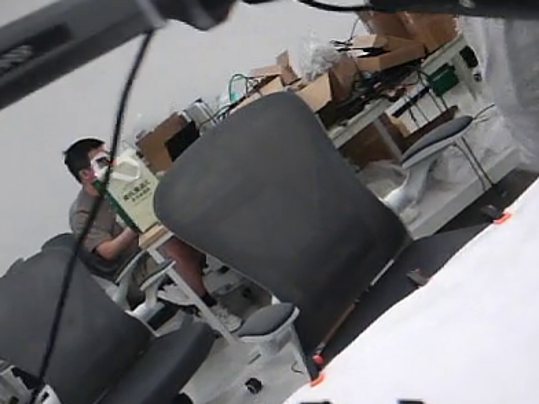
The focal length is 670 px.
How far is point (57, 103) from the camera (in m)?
3.457
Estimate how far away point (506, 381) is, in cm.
55.4
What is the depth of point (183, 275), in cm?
300.8
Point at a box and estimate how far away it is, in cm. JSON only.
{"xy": [399, 51], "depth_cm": 222.2}
